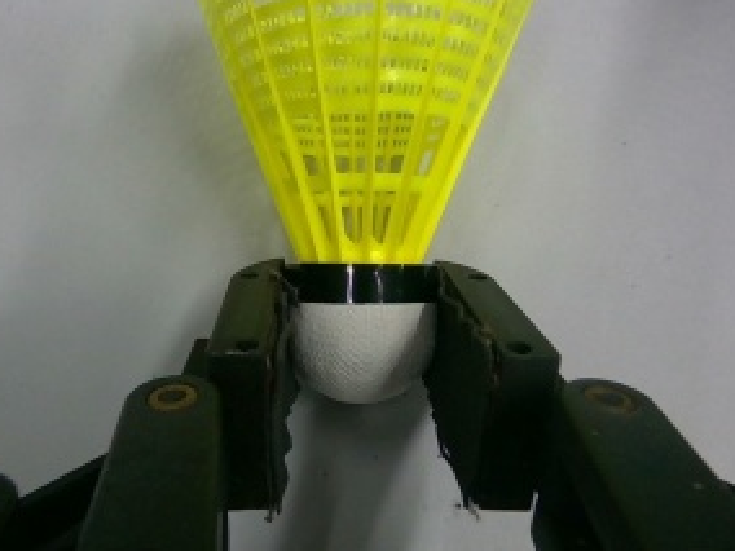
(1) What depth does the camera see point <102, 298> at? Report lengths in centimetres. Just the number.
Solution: 10.3
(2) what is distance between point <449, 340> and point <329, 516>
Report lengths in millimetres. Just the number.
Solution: 45
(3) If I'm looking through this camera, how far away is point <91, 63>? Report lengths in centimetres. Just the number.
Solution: 11.3
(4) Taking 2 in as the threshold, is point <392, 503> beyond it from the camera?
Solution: yep
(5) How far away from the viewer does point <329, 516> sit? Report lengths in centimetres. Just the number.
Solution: 10.2
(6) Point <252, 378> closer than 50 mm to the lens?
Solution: nope
